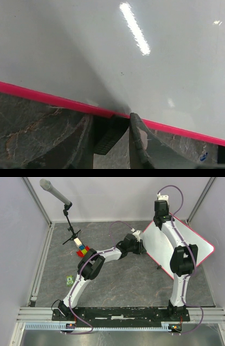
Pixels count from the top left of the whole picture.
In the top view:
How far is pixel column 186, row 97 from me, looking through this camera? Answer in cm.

Depth: 18.0 centimeters.

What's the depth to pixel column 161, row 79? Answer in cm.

Somewhere near 16.8 centimeters.

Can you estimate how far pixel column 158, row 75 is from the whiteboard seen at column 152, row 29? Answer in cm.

Straight line: 3.2 centimeters.

